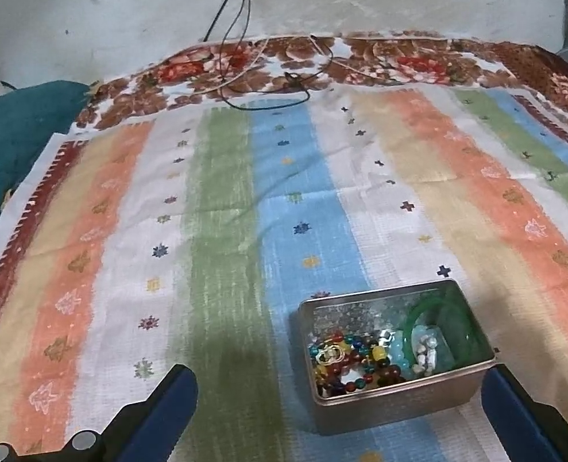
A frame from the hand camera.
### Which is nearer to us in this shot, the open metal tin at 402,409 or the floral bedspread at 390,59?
That would be the open metal tin.

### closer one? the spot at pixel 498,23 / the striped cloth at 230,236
The striped cloth at 230,236 sits closer.

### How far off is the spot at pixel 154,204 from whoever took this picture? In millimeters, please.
Depth: 521 mm.

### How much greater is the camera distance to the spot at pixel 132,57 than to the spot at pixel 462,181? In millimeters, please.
457 mm, approximately.

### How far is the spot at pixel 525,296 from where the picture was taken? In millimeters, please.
That's 324 mm.

